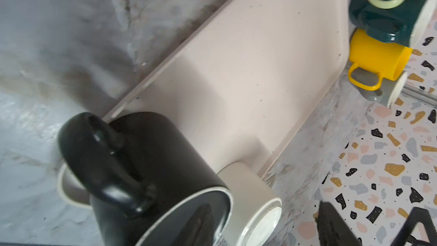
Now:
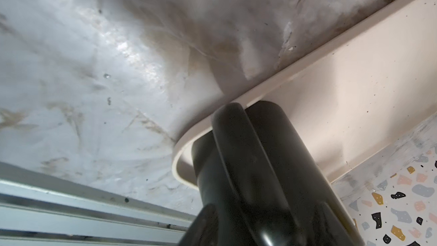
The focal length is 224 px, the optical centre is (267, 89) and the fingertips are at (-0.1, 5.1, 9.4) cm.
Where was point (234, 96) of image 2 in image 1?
[103, 113]
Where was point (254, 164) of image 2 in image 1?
[93, 154]
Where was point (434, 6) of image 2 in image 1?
[260, 7]
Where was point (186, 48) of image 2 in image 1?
[34, 83]
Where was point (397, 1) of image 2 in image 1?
[219, 9]
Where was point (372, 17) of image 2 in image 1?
[203, 24]
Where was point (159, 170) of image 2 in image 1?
[55, 204]
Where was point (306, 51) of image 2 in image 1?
[158, 62]
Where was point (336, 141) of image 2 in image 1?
[247, 134]
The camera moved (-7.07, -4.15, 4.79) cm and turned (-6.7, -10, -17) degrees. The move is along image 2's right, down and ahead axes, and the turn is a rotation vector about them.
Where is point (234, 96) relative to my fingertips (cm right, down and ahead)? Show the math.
Same point in image 1: (103, 113)
Lens distortion: small
Corrected for the turn = (103, 113) rotated by (6.7, 10, 17) degrees = (159, 47)
Shift in x = 159 - 234 = -75 px
Pixels from centre = 159 - 267 = -108 px
Depth = (focal length · move right - pixels from centre · move ahead) / shift = (224 · (-7.07) - (-108) · 4.79) / (-75) = (-1583.68 - (-517.32)) / (-75) = -1066.36 / (-75) = 14.2 cm
Right of the camera = (x - centre x) · depth / focal length = (234 - 267) · 14.2 / 224 = -2.1 cm
Down from the camera = (y - centre y) · depth / focal length = (96 - 89) · 14.2 / 224 = 0.4 cm
Offset = (right, down, depth) - fingertips = (-2.1, 0.4, 14.2) - (-0.1, 5.1, 9.4) = (-2.0, -4.7, 4.8) cm
Between the fingers? no
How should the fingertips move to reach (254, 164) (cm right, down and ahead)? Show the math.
Same point in image 1: (93, 154)
Lens distortion: small
Corrected for the turn = (93, 154) rotated by (6.7, 10, 17) degrees = (144, 80)
Shift in x = 144 - 254 = -110 px
Pixels from centre = 144 - 267 = -123 px
Depth = (focal length · move right - pixels from centre · move ahead) / shift = (224 · (-7.07) - (-123) · 4.79) / (-110) = (-1583.68 - (-589.17)) / (-110) = -994.51 / (-110) = 9.0 cm
Right of the camera ≈ -0.6 cm
Down from the camera ≈ 2.8 cm
Offset = (right, down, depth) - fingertips = (-0.6, 2.8, 9.0) - (-0.1, 5.1, 9.4) = (-0.5, -2.3, -0.4) cm
Between the fingers? no
